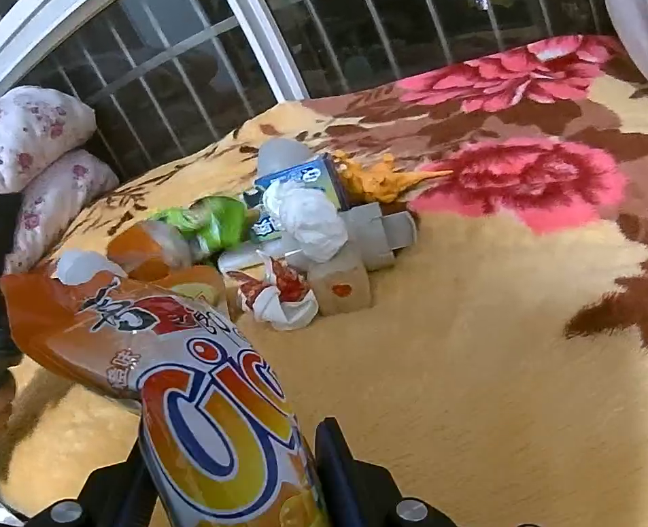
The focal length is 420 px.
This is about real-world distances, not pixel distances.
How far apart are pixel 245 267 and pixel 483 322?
0.616 feet

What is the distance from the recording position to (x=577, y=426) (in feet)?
0.460

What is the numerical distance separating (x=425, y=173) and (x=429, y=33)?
49.4cm

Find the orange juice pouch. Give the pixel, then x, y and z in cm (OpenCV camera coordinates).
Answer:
(231, 451), at (-2.0, 4.2, 8.5)

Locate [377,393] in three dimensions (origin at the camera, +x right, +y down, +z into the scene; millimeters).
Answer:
(27, 62, 195)

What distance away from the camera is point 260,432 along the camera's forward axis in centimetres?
9.1

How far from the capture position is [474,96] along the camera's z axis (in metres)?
0.527

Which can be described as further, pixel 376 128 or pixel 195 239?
pixel 376 128

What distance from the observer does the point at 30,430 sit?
9.69 inches

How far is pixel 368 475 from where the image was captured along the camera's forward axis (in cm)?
9.0

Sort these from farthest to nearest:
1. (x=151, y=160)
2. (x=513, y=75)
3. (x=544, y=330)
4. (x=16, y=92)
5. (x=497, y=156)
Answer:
1. (x=151, y=160)
2. (x=16, y=92)
3. (x=513, y=75)
4. (x=497, y=156)
5. (x=544, y=330)

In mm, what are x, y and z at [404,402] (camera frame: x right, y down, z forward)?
(39, 63, 185)

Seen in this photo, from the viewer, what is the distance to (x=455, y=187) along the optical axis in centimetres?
36.5

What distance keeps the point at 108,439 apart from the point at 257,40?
2.140ft

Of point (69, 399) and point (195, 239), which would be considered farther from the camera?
point (195, 239)

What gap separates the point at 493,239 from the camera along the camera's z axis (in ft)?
0.970

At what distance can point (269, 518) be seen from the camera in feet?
0.257

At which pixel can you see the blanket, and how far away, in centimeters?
(510,377), 17.6 centimeters

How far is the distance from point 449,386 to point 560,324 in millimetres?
71
